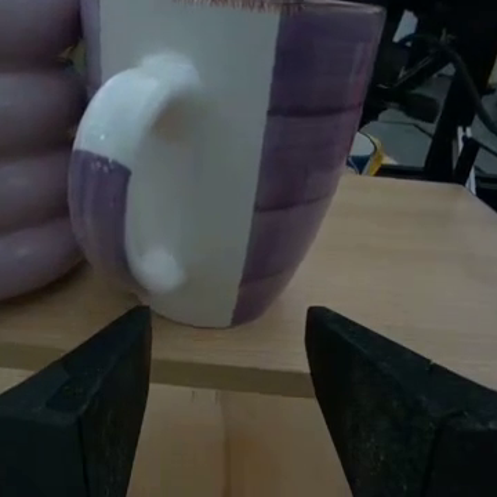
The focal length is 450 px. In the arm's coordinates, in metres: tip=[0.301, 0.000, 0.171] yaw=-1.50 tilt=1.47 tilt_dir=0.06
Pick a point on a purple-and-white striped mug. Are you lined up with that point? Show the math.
Purple-and-white striped mug: pixel (216, 133)
Spot straight below the gripper: (224, 422)
Offset right in the image: about -0.008 m
Offset up in the image: about 0.022 m
Image right, in the arm's axes = (cos(yaw), sin(yaw)) = (cos(-1.50), sin(-1.50)) = (0.071, -0.997)
Image up, in the arm's axes = (-sin(yaw), cos(yaw)) = (0.997, 0.071)
Move = offset right * image right + offset up * image up = -0.008 * (0.071, -0.997) + 0.022 * (0.997, 0.071) = (0.021, 0.010) m
New position = tip + move = (0.301, 0.000) + (0.021, 0.010) = (0.322, 0.010) m
Distance to move = sqrt(0.021^2 + 0.010^2) = 0.023 m
Lined up (within 0.02 m)? 0.023 >= 0.02, so no
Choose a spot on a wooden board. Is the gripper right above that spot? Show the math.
Wooden board: pixel (418, 264)
Spot straight below the gripper: (224, 422)
Offset right in the image: about 0.098 m
Offset up in the image: about 0.098 m
Image right, in the arm's axes = (cos(yaw), sin(yaw)) = (cos(-1.50), sin(-1.50)) = (0.071, -0.997)
Image up, in the arm's axes = (-sin(yaw), cos(yaw)) = (0.997, 0.071)
Move = offset right * image right + offset up * image up = 0.098 * (0.071, -0.997) + 0.098 * (0.997, 0.071) = (0.105, -0.091) m
New position = tip + move = (0.301, 0.000) + (0.105, -0.091) = (0.406, -0.091) m
Distance to move = sqrt(0.105^2 + (-0.091)^2) = 0.139 m
Lined up (within 0.02 m)? 0.139 >= 0.02, so no
